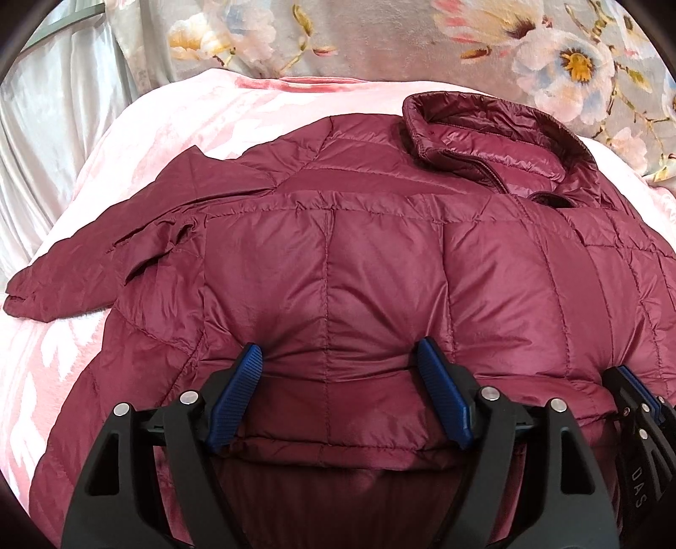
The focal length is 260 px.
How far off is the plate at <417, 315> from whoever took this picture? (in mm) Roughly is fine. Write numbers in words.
No plate visible.
Locate a maroon quilted jacket with one point.
<380, 262>
Point to the pink blanket.
<169, 123>
